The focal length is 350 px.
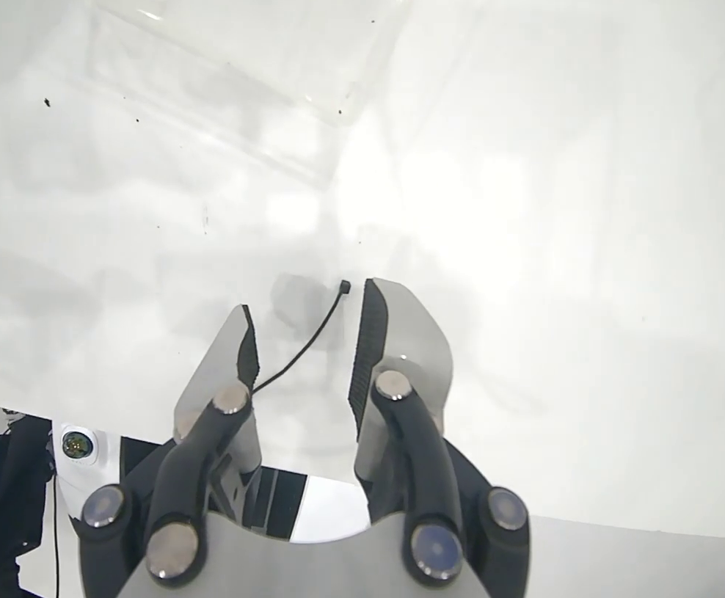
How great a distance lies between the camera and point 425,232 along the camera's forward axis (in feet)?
0.471

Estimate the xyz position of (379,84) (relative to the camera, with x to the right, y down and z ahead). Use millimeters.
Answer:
(6, -72, 119)

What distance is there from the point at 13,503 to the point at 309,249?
828 mm

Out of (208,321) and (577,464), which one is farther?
(577,464)

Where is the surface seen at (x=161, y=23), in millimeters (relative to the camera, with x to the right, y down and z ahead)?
(-66, -91, 104)

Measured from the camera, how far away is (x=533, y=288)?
0.519 ft

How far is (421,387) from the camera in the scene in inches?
3.55

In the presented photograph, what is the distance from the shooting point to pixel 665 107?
13.0cm

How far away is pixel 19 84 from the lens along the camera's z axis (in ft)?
0.349

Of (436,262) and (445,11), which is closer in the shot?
(445,11)

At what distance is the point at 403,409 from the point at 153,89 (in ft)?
0.429

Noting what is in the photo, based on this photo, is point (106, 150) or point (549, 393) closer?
point (106, 150)

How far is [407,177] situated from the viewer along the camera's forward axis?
0.439ft

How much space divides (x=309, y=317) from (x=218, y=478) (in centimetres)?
9.2

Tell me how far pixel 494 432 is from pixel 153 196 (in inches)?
7.71

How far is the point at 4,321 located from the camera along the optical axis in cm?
14.6

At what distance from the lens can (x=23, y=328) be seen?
0.148m
